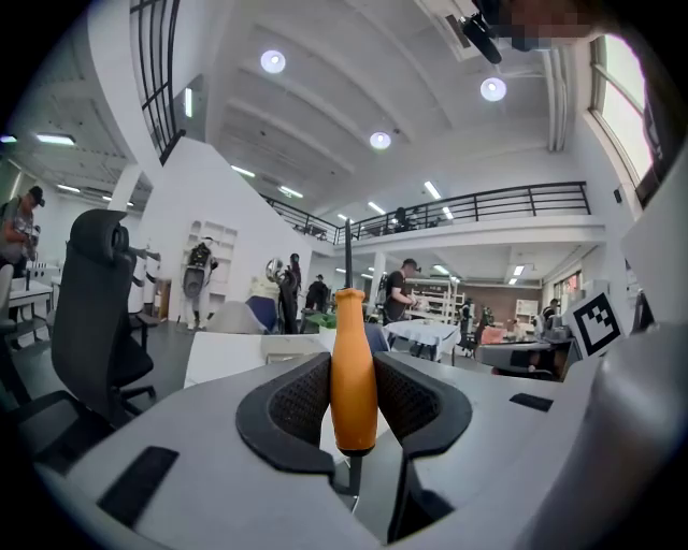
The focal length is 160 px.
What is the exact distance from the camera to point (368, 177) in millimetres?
5737

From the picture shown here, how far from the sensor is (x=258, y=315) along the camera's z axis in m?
1.601

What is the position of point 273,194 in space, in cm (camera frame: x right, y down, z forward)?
(-357.9, -384.7, 701.0)

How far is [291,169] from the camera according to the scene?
578.0 centimetres

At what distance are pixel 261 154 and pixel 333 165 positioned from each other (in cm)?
284.0

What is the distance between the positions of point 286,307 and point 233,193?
10.236 ft

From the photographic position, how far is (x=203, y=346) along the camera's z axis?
446 mm

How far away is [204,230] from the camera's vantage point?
2.459 m

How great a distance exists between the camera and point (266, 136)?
13.802 feet

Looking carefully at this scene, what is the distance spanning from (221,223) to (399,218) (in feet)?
14.418

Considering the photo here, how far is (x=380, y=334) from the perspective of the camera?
114.5 centimetres

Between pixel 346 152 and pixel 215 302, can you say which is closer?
pixel 215 302

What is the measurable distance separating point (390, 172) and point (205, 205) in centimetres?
559.3

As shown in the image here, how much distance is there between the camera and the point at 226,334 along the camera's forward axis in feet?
2.023

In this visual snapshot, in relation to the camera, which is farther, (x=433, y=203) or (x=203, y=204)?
(x=433, y=203)

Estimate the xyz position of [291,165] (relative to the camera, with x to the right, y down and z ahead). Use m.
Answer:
(-2.236, -4.357, 5.627)

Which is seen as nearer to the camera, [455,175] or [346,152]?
[455,175]
